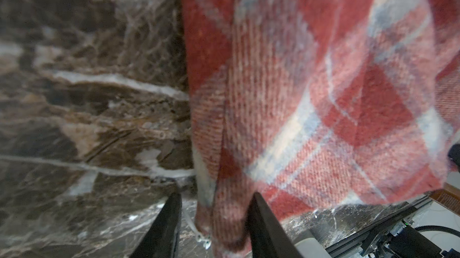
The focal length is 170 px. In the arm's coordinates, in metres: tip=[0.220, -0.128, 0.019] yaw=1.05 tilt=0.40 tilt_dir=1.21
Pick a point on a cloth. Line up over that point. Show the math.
Cloth: at (336, 144)
Spot straight below the gripper: (213, 204)
Error right in the picture ≈ 0.076 m
Error up in the picture ≈ 0.023 m
Picture right, in the arm's axes = (cos(yaw), sin(yaw)) = (cos(1.05), sin(1.05)) = (0.498, 0.867)
Picture up, in the arm's axes = (-sin(yaw), cos(yaw)) = (-0.867, 0.498)
Move = error right * picture right + error up * picture up = 0.076 * (0.498, 0.867) + 0.023 * (-0.867, 0.498) = (0.018, 0.077) m
Goal = tip + move = (0.220, -0.128) + (0.018, 0.077) = (0.238, -0.051) m
Length of the move = sqrt(0.018^2 + 0.077^2) = 0.079 m
Lined up before moving (within 0.02 m)? 0.079 >= 0.02, so no
